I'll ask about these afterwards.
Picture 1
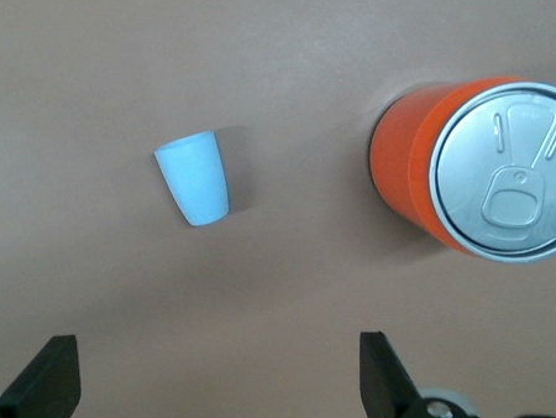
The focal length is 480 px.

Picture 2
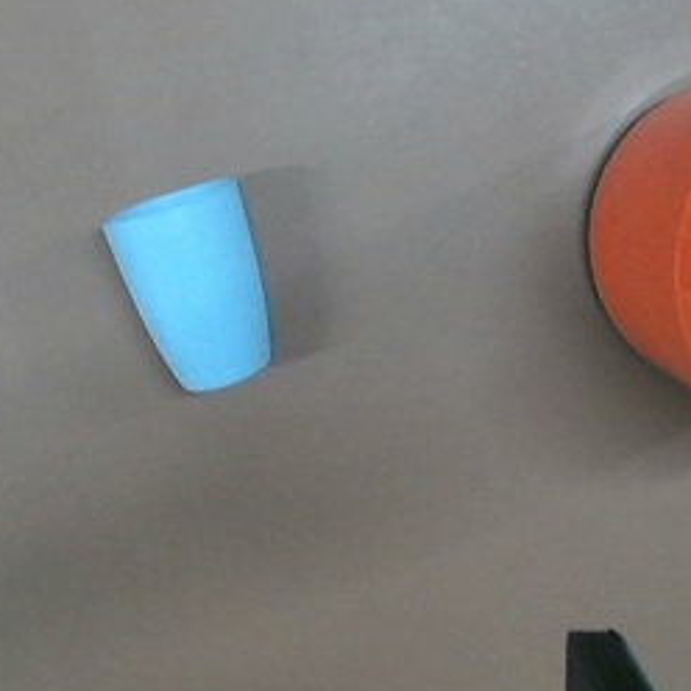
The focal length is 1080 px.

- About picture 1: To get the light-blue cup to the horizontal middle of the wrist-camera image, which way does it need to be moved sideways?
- Right
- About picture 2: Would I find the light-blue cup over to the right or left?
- Left
